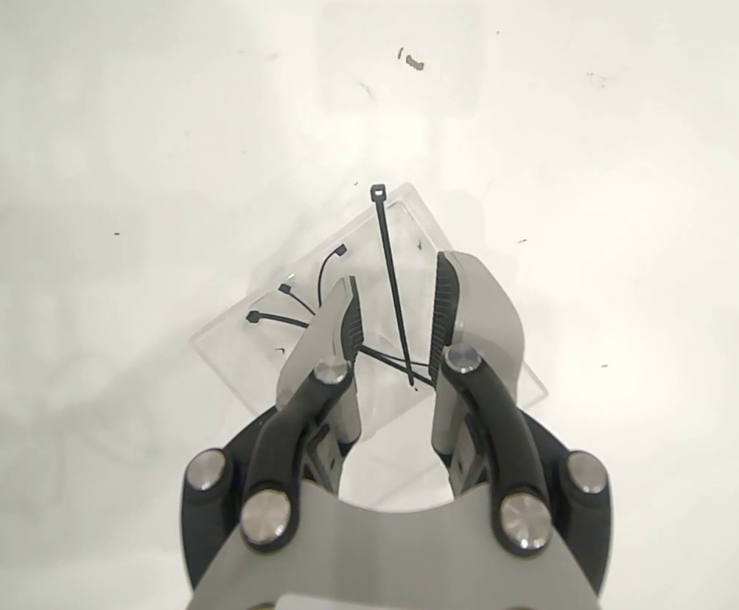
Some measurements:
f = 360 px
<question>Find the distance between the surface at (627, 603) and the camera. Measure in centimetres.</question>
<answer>About 18 centimeters</answer>
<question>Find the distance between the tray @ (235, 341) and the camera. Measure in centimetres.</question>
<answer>About 15 centimeters</answer>
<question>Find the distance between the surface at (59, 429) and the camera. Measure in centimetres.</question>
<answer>About 16 centimeters</answer>
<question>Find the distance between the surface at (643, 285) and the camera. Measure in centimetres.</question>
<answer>About 14 centimeters</answer>
